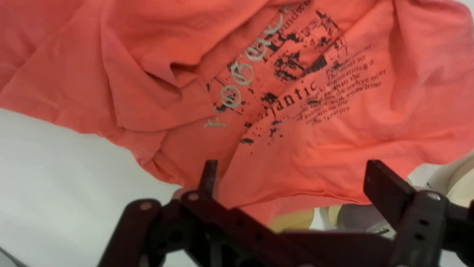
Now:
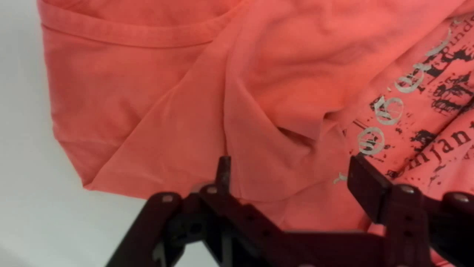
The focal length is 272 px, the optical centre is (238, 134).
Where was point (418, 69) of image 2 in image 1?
[261, 43]
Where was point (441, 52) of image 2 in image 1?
[277, 32]
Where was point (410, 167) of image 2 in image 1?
[257, 120]
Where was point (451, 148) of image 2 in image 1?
[282, 107]
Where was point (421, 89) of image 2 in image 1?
[265, 60]
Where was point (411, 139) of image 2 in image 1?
[261, 99]
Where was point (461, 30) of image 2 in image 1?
[290, 18]
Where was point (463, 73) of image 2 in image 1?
[293, 51]
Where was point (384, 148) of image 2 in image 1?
[241, 104]
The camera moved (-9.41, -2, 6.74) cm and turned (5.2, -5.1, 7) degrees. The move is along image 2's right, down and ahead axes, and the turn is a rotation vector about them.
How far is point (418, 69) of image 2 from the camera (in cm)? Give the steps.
Match in image 1: (261, 43)
Lens distortion: small
With the camera's turn undone = (261, 43) rotated by (-5.2, 5.1, -7) degrees = (275, 65)
Shift in x = 275 - 418 = -143 px
Pixels from centre = 275 - 238 = 37 px
Depth = (focal length * move right - pixels from centre * move ahead) / shift = (272 * (-9.41) - 37 * 6.74) / (-143) = (-2559.52 - 249.38) / (-143) = -2808.9 / (-143) = 19.6 cm
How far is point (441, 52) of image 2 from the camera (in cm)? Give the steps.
Match in image 1: (277, 32)
Lens distortion: small
With the camera's turn undone = (277, 32) rotated by (-5.2, 5.1, -7) degrees = (289, 53)
Shift in x = 289 - 441 = -152 px
Pixels from centre = 289 - 238 = 51 px
Depth = (focal length * move right - pixels from centre * move ahead) / shift = (272 * (-9.41) - 51 * 6.74) / (-152) = (-2559.52 - 343.74) / (-152) = -2903.26 / (-152) = 19.1 cm
